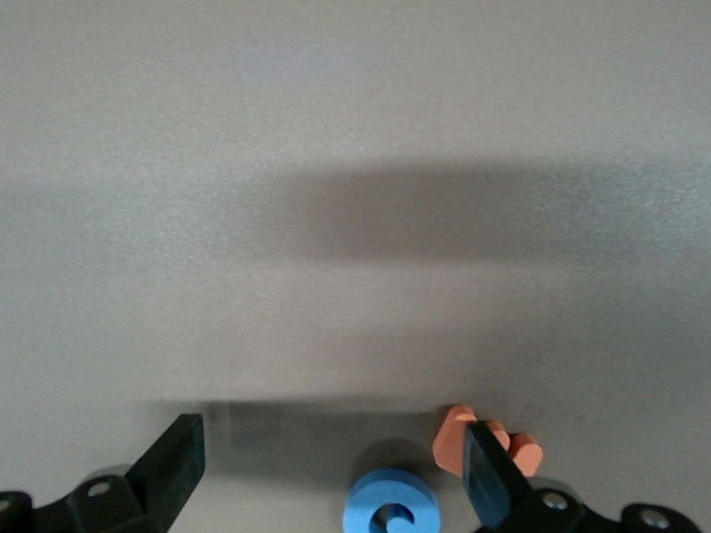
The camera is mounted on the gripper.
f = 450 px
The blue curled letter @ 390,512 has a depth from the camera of 151 mm.
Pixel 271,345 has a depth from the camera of 150 mm.
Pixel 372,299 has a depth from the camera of 146 mm.
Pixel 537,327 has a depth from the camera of 144 mm.
